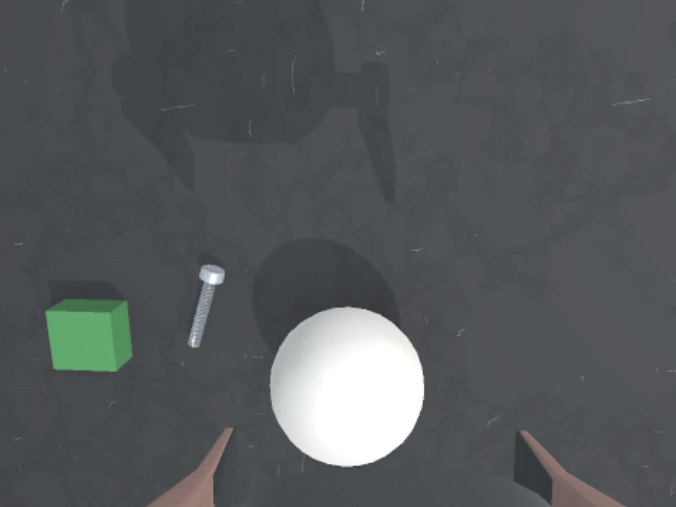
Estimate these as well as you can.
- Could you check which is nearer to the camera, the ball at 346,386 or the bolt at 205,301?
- The ball.
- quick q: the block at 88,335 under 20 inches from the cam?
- Yes.
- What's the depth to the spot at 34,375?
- Roughly 29.3 centimetres.
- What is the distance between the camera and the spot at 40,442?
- Roughly 30.3 centimetres.
